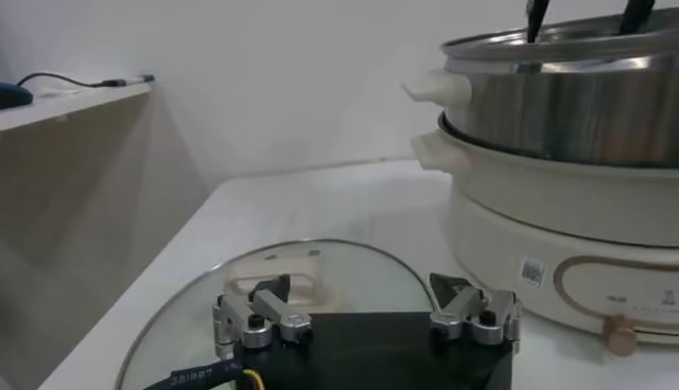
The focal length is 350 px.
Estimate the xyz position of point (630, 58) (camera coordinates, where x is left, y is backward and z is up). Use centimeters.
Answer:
(-15.6, -18.6, 7.6)

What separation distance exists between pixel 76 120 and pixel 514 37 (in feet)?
2.53

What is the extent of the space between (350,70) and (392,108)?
0.10 metres

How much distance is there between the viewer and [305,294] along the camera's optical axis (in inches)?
11.96

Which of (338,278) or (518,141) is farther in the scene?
(338,278)

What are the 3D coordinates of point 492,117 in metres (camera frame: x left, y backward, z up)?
(-0.113, -0.257, 0.062)

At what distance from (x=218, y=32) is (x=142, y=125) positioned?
0.790ft

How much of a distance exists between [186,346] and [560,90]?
0.36m

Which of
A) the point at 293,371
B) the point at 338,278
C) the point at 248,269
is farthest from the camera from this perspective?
the point at 338,278

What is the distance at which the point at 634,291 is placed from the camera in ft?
0.78

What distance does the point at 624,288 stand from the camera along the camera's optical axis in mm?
239

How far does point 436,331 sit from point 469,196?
18.6cm

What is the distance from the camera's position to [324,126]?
0.68 meters

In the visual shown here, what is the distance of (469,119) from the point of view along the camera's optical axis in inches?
11.13

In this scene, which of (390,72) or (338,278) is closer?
(338,278)

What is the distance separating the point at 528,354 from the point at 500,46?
229 millimetres

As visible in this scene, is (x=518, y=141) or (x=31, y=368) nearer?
(x=518, y=141)

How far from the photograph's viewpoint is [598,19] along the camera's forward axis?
1.278ft

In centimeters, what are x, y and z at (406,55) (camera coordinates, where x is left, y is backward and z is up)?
(-11.8, -61.4, 25.5)

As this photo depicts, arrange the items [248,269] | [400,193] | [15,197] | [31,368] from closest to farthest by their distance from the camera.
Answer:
[248,269] < [400,193] < [15,197] < [31,368]

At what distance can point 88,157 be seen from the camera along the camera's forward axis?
0.72 meters

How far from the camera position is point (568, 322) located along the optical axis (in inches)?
10.70

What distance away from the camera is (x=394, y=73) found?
0.63m
